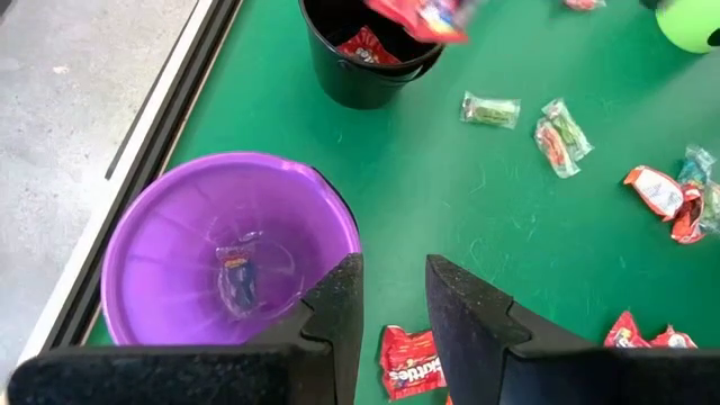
[request] Without touching the camera, which way should the purple cup be moved sideways so that it's centred horizontally in the frame?
Options: right | left
[reply] right
[request] To bring the purple cup to the red candy packet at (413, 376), should the robot move it toward the left or the right side of the image?
Options: right | left
[reply] right
[request] Moving the gripper 300 mm ahead, are its fingertips left short of the red candy packet?
Options: No | Yes
[reply] No
[request] Which way does the purple cup have to go in the picture to reach the red candy packet? Up or down?
Options: up | down
[reply] down
